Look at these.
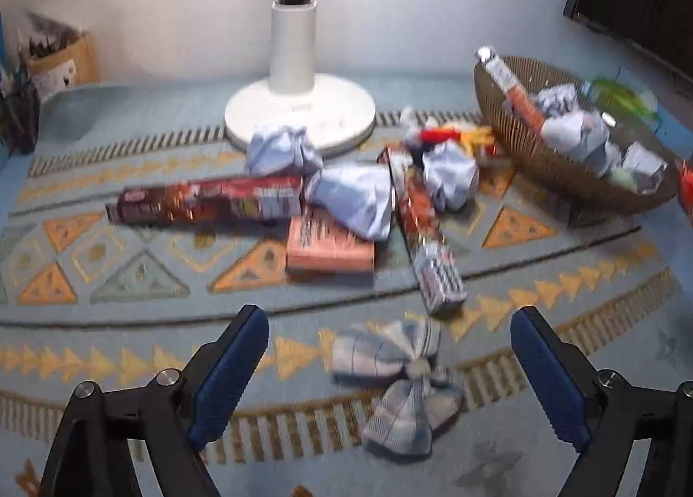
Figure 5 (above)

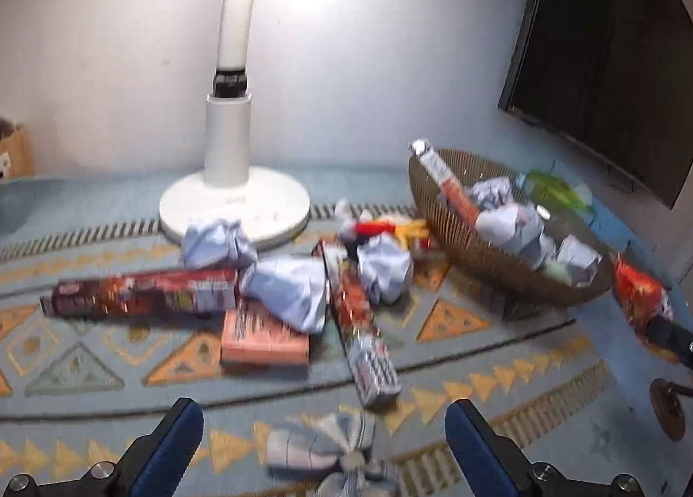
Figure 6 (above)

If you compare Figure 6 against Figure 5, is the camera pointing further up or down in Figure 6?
up
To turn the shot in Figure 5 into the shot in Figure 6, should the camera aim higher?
yes
